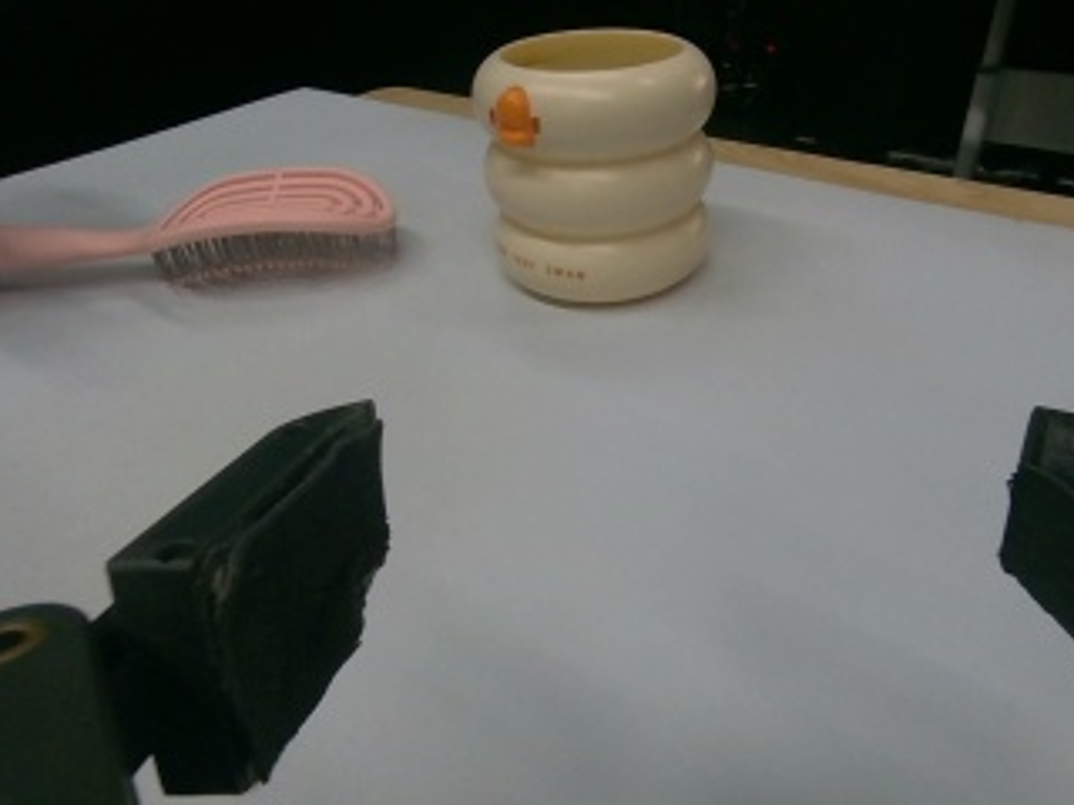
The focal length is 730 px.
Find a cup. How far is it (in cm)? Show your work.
Position in the image: (599, 159)
Edges: (484, 166), (709, 166)
Size in pixels = 709 - 484 = 225 px
Physical size ~ 9.5 cm
Depth = focal length * physical size / size in pixels = 730 * 9.5 / 225 = 30.8 cm
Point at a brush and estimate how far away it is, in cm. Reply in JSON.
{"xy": [270, 209], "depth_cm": 34.9}
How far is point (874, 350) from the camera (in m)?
0.292
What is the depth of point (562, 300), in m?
0.333
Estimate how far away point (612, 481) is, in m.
0.239
